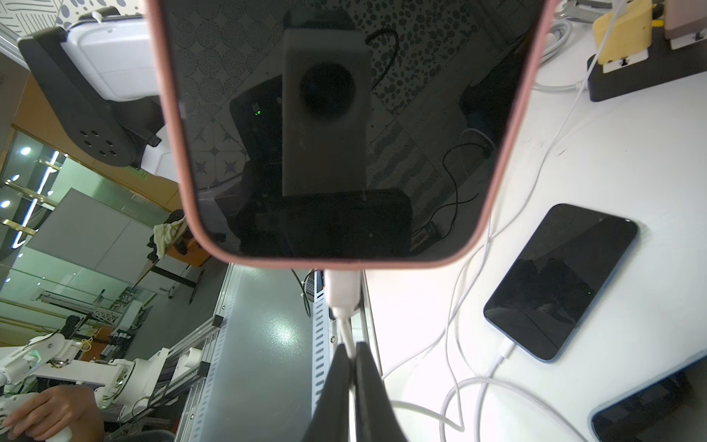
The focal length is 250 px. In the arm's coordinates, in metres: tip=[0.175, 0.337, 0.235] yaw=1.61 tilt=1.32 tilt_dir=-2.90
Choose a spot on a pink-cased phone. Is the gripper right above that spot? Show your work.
Pink-cased phone: pixel (256, 261)
Where the gripper would land: (512, 431)
Offset right in the image ≈ 0.012 m, ignoring height (the point only appears left of the landing spot because of the viewpoint)
Offset up in the image ≈ 0.005 m
Image right, in the arm's axes = (cos(yaw), sin(yaw)) = (cos(1.61), sin(1.61)) = (-0.039, 0.999)
Image up, in the arm's axes = (-sin(yaw), cos(yaw)) = (-0.999, -0.039)
Move = offset right × image right + offset up × image up = 0.012 × (-0.039, 0.999) + 0.005 × (-0.999, -0.039) = (-0.005, 0.012) m
New position = tip + move = (0.175, 0.337) + (-0.005, 0.012) = (0.170, 0.349) m
Distance to move = √((-0.005)² + 0.012²) = 0.013 m
Lined up (within 0.02 m)? 0.013 < 0.02, so yes
